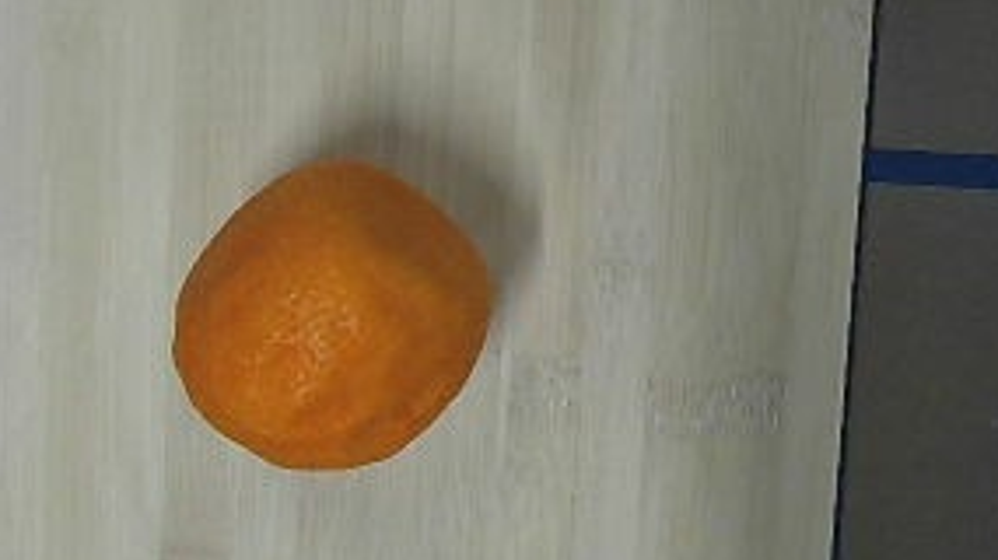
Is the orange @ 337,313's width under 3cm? nope
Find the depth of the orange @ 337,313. roughly 38.6cm
